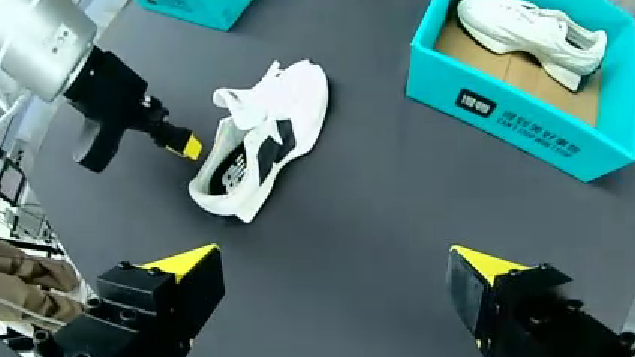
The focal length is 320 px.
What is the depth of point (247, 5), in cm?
64.8
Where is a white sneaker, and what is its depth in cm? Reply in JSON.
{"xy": [271, 128], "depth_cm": 44.8}
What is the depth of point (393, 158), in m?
0.488
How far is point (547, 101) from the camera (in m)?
0.473
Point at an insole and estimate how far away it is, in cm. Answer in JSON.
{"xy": [228, 176], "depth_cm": 47.2}
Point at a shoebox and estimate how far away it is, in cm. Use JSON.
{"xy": [584, 131], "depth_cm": 32.1}
